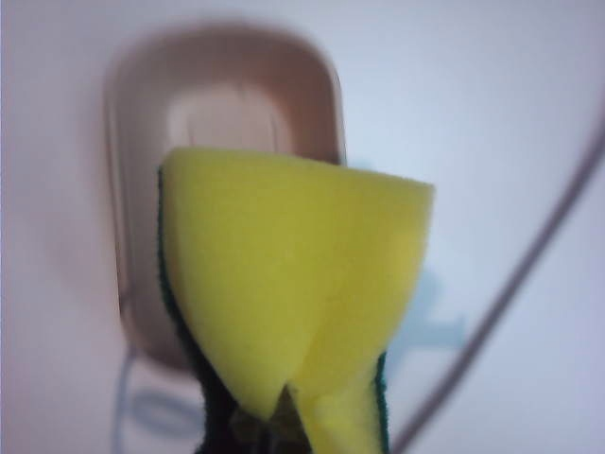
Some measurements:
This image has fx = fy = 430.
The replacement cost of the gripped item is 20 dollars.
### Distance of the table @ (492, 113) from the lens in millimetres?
270 millimetres.

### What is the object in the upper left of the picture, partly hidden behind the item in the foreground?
It is a shallow tray with rounded corners.

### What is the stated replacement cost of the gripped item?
The stated replacement cost is 20 dollars.

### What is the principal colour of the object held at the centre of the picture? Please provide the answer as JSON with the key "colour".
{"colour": "yellow"}

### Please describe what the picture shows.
The picture shows a yellow sponge with a dark green backing being squeezed by a gripper above a blurred, brownish tray on a pale surface.

